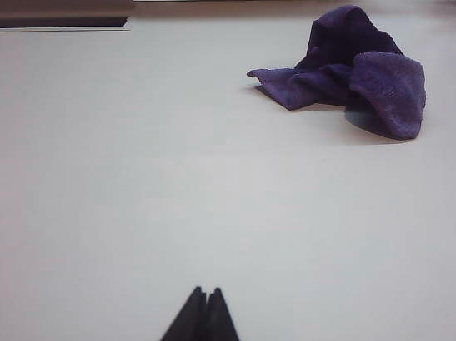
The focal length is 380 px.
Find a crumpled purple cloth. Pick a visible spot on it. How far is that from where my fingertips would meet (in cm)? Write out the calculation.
Where the fingertips would meet: at (208, 304), depth ≈ 9.6 cm
Crumpled purple cloth: at (352, 70), depth ≈ 38.8 cm
Ahead = object depth - fingertip depth = 38.8 - 9.6 = 29.2 cm
Right of the fingertips ≈ 11.9 cm
Down from the fingertips ≈ -12.6 cm
Total distance = √(ahead² + right² + down²) = √(29.2² + 11.9² + (-12.6)²) = 34.0 cm
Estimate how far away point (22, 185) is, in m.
0.308
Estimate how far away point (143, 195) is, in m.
0.298
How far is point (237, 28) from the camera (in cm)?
59.7
